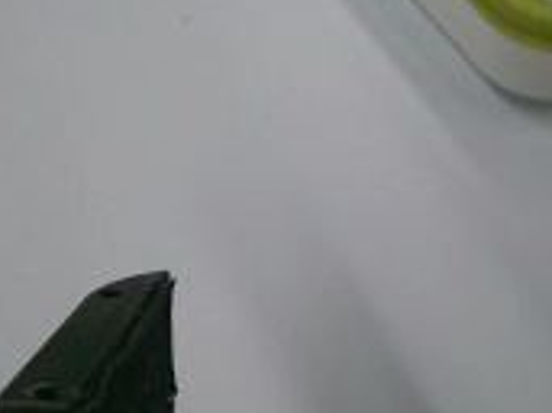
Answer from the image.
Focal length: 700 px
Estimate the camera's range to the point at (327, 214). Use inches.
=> Estimated at 7.0 inches.
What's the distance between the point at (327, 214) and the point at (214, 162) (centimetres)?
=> 3.5 centimetres
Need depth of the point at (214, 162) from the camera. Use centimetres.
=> I'd say 19.0 centimetres.
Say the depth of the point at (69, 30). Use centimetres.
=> It's roughly 21.9 centimetres from the lens.
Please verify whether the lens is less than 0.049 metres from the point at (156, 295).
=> no
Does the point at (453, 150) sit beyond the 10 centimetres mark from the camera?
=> yes
